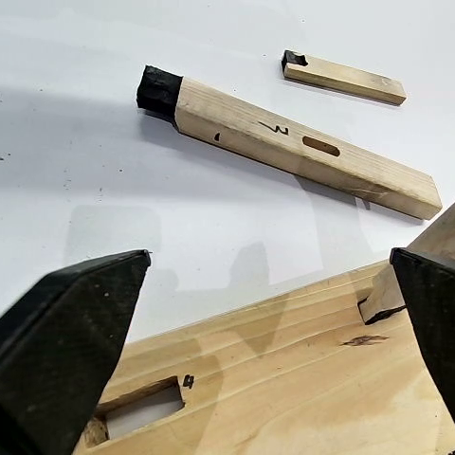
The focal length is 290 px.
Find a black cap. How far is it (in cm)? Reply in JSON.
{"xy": [156, 90], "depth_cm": 19.8}
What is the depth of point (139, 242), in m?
0.174
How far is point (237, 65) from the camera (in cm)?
26.4
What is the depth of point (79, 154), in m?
0.185
